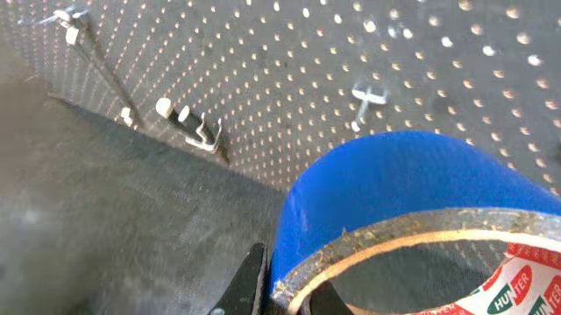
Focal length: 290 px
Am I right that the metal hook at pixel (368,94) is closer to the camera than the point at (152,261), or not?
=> yes
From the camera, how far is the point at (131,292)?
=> The point at (131,292) appears at a camera distance of 389 mm.
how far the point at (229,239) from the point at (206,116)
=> The distance of the point at (229,239) from the point at (206,116) is about 180 mm.
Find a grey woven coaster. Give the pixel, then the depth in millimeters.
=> I don't see a grey woven coaster.
